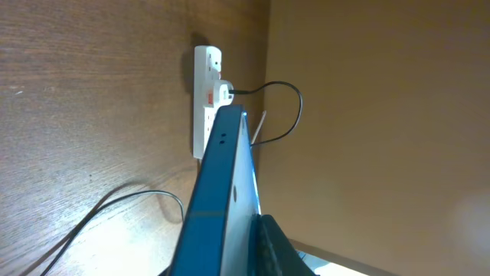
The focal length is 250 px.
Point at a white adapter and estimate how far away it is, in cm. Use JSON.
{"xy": [213, 96], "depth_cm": 41.5}
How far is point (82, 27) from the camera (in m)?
0.248
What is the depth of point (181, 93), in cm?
41.4
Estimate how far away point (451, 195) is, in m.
0.648
